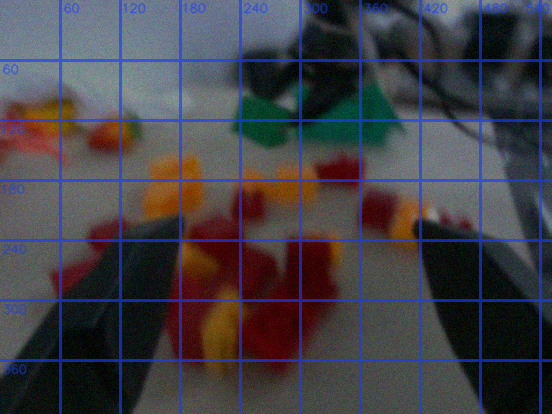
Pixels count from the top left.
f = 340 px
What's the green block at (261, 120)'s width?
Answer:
56 mm
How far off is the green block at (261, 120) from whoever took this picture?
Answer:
336 mm
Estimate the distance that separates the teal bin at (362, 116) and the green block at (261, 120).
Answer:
264 mm
